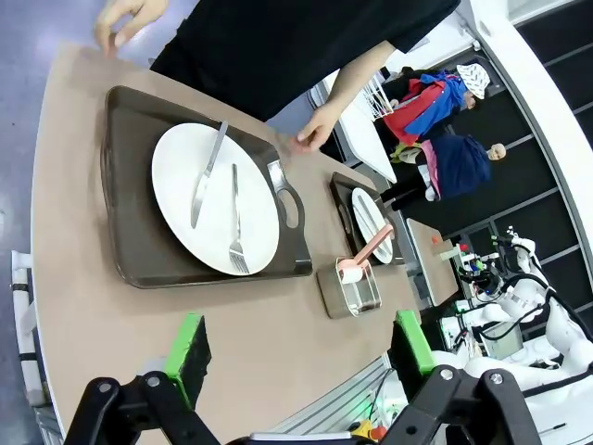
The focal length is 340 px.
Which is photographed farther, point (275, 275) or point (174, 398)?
point (275, 275)

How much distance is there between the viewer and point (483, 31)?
3666 mm

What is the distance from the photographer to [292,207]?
0.711m

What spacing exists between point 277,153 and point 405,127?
62.57 inches

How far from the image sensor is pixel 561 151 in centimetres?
333.4

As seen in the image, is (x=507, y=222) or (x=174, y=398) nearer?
(x=174, y=398)

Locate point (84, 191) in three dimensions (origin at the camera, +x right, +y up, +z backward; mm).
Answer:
(-247, 43, -340)

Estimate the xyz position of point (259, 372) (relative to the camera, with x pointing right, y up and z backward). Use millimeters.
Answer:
(-51, -208, -454)

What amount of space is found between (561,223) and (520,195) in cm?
75.6

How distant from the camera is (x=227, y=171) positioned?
0.561 meters

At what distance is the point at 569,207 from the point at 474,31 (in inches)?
107.20

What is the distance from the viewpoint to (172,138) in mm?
463

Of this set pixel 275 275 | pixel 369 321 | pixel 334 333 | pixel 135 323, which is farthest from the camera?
pixel 369 321

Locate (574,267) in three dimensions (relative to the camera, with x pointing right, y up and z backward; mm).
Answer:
(3881, -549, -3514)

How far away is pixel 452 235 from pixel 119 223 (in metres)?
4.855

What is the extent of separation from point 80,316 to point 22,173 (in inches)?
45.01

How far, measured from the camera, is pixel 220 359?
0.410m

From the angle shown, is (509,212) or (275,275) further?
(509,212)

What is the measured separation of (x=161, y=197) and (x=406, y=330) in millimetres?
374

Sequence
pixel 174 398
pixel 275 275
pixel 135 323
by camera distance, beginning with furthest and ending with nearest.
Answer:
pixel 275 275 → pixel 135 323 → pixel 174 398

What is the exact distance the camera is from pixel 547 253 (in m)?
3.754

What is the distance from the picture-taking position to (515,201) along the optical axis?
3.948 metres

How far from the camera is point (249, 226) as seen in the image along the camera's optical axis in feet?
1.803
